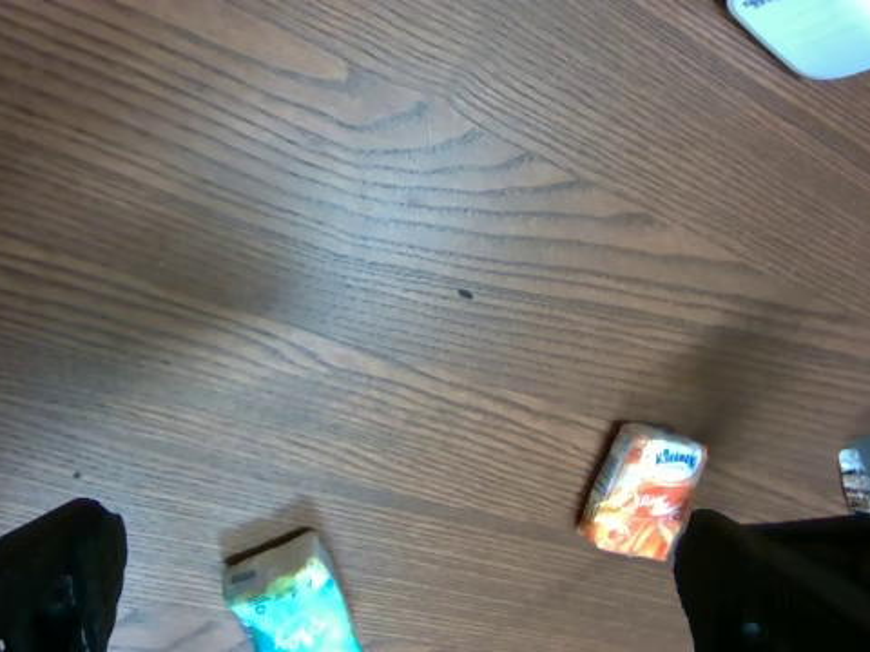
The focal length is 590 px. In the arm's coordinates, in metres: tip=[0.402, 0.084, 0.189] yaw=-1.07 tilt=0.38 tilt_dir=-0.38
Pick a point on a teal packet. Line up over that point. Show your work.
Teal packet: at (280, 587)
Where the gripper would land: (270, 313)
Offset right in the picture: about -0.002 m
Offset up in the picture: about -0.127 m
Picture right, in the arm's axes = (cos(yaw), sin(yaw)) = (cos(-1.07), sin(-1.07)) = (0.480, -0.877)
Picture up, in the arm's axes = (-sin(yaw), cos(yaw)) = (0.877, 0.480)
Move = offset right * picture right + offset up * picture up = -0.002 * (0.480, -0.877) + (-0.127) * (0.877, 0.480) = (-0.112, -0.059) m
New position = tip + move = (0.402, 0.084) + (-0.112, -0.059) = (0.290, 0.025) m
Length of the move = sqrt((-0.112)^2 + (-0.059)^2) = 0.127 m
Lined up before moving (within 0.02 m)? 0.127 >= 0.02, so no
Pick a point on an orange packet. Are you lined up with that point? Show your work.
Orange packet: at (635, 515)
Where the gripper would land: (270, 313)
Offset right in the picture: about 0.199 m
Offset up in the picture: about -0.122 m
Picture right, in the arm's axes = (cos(yaw), sin(yaw)) = (cos(-1.07), sin(-1.07)) = (0.480, -0.877)
Picture up, in the arm's axes = (-sin(yaw), cos(yaw)) = (0.877, 0.480)
Move = offset right * picture right + offset up * picture up = 0.199 * (0.480, -0.877) + (-0.122) * (0.877, 0.480) = (-0.011, -0.233) m
New position = tip + move = (0.402, 0.084) + (-0.011, -0.233) = (0.391, -0.149) m
Length of the move = sqrt((-0.011)^2 + (-0.233)^2) = 0.233 m
Lined up (within 0.02 m)? 0.233 >= 0.02, so no
